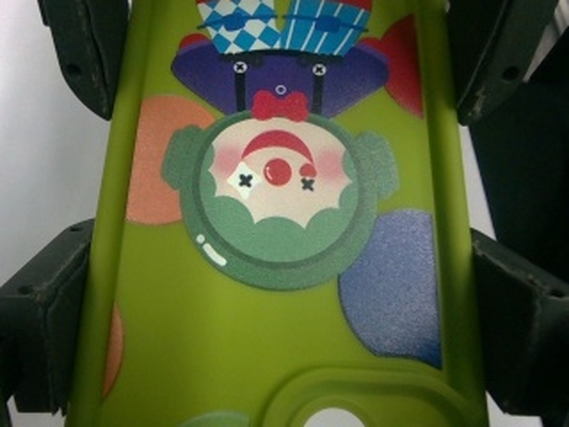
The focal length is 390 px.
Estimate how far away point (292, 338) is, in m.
0.060
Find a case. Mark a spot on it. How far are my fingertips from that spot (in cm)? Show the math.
Where the fingertips would meet: at (266, 235), depth ≈ 11.2 cm
Case: at (272, 294), depth ≈ 6.2 cm
Ahead = object depth − fingertip depth = 6.2 − 11.2 = -5.0 cm
Right of the fingertips ≈ -0.4 cm
Down from the fingertips ≈ 0.7 cm
Total distance = √(ahead² + right² + down²) = √((-5.0)² + (-0.4)² + 0.7²) = 5.1 cm
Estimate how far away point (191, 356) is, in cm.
6.1
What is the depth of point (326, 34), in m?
0.078
